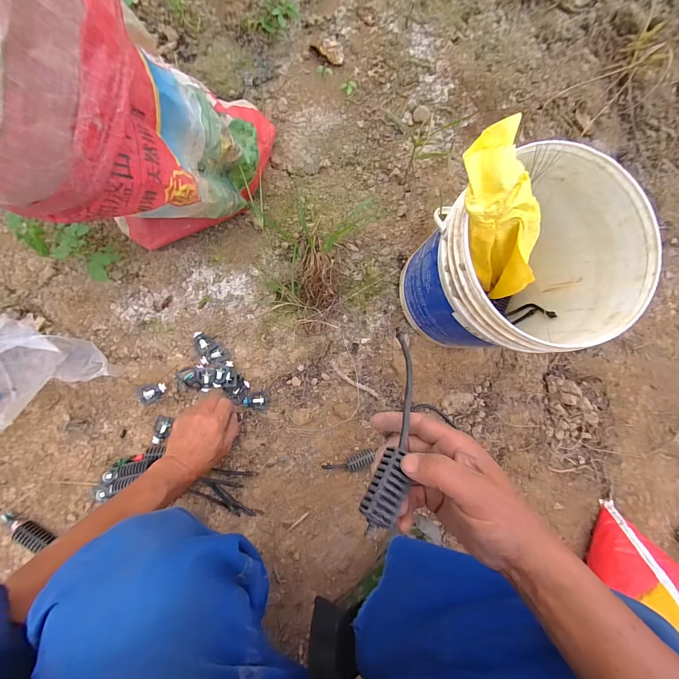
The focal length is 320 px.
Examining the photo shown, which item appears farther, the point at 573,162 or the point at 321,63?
the point at 321,63

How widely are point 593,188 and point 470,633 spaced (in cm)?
56.1

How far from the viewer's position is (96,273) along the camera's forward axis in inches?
20.46

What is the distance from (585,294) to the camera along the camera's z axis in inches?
18.48

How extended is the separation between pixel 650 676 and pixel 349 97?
0.853 meters

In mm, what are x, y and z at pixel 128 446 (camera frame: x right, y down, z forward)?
(-374, 189, 558)

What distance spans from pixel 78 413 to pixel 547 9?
50.35 inches

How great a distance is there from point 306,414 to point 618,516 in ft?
2.117

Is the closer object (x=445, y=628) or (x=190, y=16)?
(x=445, y=628)

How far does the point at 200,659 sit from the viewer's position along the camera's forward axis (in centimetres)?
22.7

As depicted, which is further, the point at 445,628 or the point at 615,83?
the point at 615,83

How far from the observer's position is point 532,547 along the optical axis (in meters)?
0.219

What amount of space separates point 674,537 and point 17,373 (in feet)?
4.303

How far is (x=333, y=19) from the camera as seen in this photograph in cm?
65.9

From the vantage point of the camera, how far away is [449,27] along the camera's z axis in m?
0.682

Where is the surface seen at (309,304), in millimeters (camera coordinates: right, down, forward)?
(-59, -70, 629)

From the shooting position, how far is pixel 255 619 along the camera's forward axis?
310mm

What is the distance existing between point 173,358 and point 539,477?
0.768 meters

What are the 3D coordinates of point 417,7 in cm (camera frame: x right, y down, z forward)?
(16.6, -70.7, 67.2)

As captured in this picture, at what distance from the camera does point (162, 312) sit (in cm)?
59.3

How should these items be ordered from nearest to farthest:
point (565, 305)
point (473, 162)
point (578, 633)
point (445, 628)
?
point (578, 633) < point (473, 162) < point (445, 628) < point (565, 305)

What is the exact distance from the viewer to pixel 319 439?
0.606 m

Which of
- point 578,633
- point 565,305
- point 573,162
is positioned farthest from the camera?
point 565,305
